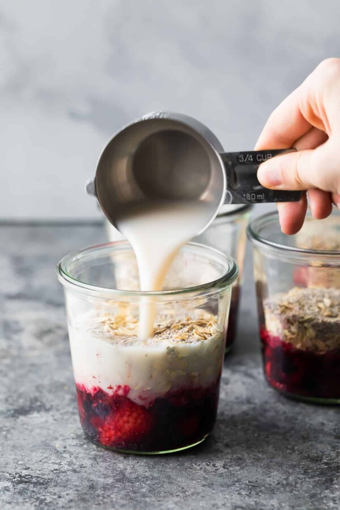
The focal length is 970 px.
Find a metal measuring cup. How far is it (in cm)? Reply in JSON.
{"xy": [178, 168], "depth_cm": 60.0}
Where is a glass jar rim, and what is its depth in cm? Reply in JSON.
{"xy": [139, 293], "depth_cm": 53.4}
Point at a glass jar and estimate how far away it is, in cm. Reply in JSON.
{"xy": [154, 365], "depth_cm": 53.7}
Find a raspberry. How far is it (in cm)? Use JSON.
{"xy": [124, 423], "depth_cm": 55.2}
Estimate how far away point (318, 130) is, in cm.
58.8
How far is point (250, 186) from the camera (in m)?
0.563
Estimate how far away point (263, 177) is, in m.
0.554
